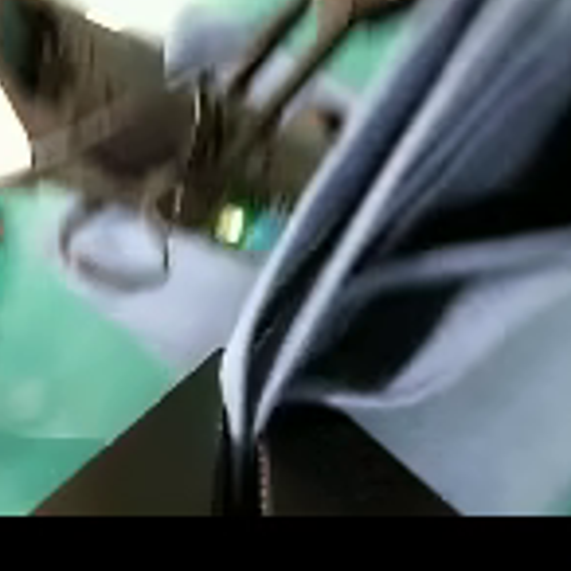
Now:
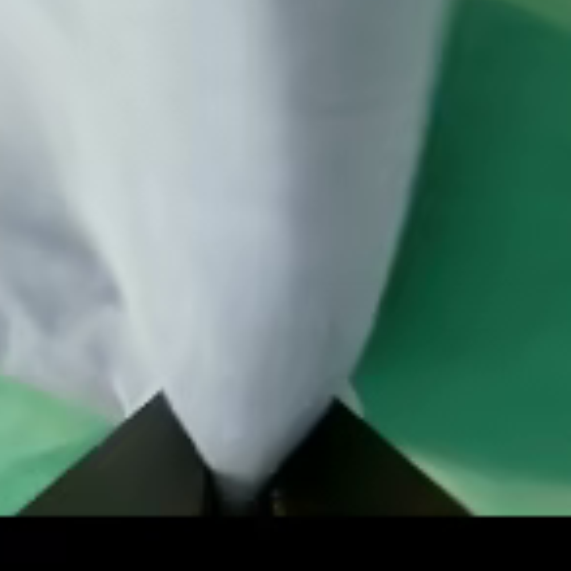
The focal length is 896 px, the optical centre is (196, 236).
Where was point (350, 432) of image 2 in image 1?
on the gripper
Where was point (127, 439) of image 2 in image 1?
on the gripper
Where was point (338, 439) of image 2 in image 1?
on the gripper
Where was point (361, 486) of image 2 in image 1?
on the gripper
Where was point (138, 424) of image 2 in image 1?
on the gripper
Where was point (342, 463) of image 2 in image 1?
on the gripper
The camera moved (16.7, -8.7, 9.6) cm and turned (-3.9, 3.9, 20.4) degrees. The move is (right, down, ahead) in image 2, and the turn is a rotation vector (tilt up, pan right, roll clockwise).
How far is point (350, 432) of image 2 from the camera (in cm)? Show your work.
Match in image 1: it moves with the camera, so can't triangulate
Estimated depth ~ 15.3 cm
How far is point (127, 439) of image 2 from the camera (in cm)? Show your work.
Match in image 1: it moves with the camera, so can't triangulate
Estimated depth ~ 15.1 cm
